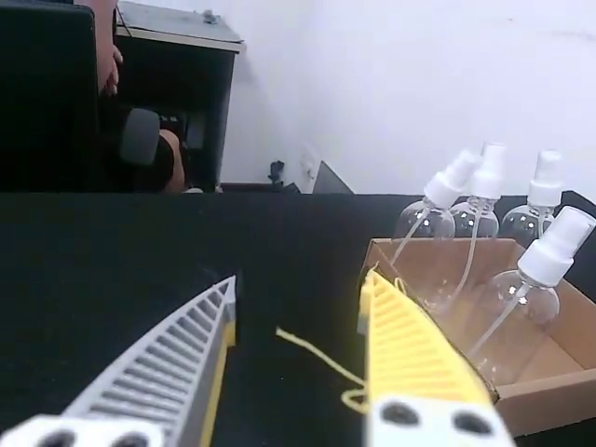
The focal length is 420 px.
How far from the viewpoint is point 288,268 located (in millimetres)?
401

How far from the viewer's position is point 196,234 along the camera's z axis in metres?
0.424

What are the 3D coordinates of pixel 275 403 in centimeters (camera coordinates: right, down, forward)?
(-0.8, 11.9, 27.3)

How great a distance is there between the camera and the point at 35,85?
565mm

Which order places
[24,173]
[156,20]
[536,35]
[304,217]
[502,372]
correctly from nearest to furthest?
[502,372]
[304,217]
[24,173]
[536,35]
[156,20]

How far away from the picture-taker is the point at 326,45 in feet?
5.599

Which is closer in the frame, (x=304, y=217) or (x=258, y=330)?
(x=258, y=330)

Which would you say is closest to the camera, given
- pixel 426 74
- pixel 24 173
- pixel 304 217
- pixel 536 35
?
pixel 304 217

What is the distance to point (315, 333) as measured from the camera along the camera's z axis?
1.096 feet

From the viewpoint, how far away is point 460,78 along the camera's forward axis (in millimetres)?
1003

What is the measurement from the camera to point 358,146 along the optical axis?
1481 mm

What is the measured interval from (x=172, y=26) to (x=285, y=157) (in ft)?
2.615

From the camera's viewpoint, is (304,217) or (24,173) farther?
(24,173)

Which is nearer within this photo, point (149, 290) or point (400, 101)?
point (149, 290)

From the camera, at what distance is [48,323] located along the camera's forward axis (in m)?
0.295

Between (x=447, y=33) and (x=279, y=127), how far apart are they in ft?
3.844

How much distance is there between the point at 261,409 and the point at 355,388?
0.229 ft

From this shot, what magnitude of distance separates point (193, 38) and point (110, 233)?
5.237ft

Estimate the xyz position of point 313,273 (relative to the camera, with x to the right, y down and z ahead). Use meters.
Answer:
(0.025, 0.052, 0.402)

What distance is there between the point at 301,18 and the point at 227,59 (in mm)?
377

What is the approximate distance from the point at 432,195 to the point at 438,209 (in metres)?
0.016

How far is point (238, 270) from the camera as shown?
386 mm

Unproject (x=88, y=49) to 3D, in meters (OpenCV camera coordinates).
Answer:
(-0.261, -0.223, 0.560)
